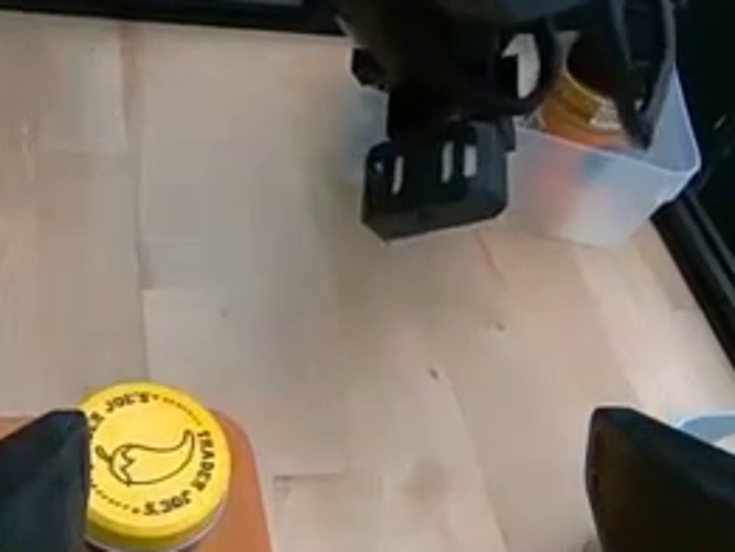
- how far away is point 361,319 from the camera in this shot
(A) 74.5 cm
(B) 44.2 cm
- B
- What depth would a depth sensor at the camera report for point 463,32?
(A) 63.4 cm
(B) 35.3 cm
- B
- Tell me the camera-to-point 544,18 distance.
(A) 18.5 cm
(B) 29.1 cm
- B
